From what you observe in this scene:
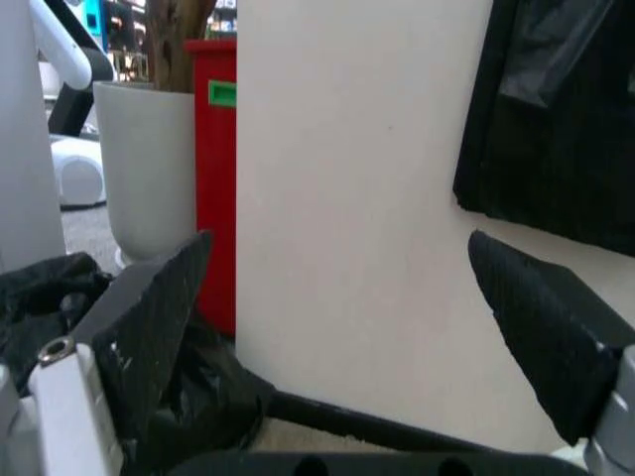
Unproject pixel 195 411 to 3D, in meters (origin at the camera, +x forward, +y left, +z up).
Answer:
(0.525, 0.195, -0.206)

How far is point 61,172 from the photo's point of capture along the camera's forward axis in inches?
59.15

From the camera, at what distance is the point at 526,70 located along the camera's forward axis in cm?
44.0

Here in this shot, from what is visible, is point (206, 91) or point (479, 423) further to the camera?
point (206, 91)

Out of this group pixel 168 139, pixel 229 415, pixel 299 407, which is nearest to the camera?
pixel 229 415

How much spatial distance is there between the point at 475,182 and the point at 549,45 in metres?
0.161

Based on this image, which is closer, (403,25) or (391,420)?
(403,25)

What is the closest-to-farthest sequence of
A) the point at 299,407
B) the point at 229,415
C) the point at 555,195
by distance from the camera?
1. the point at 555,195
2. the point at 229,415
3. the point at 299,407

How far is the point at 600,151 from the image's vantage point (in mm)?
428

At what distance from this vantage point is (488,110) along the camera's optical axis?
47.7 cm

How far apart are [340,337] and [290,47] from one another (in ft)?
1.340

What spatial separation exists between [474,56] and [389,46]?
0.419 feet

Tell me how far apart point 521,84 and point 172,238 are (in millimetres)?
837

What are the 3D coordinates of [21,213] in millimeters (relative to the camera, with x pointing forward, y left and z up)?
(790, 725, 53)

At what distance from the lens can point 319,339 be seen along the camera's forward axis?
64.9 centimetres

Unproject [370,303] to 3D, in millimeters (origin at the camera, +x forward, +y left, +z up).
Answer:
(609, -104, -87)

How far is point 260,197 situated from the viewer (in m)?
0.609

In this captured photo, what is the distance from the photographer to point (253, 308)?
665mm

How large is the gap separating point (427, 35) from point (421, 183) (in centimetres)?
17.2

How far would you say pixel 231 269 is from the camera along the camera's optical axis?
794 millimetres

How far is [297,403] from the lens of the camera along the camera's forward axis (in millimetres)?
684

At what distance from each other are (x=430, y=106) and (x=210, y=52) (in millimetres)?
493

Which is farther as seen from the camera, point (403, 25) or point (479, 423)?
point (479, 423)
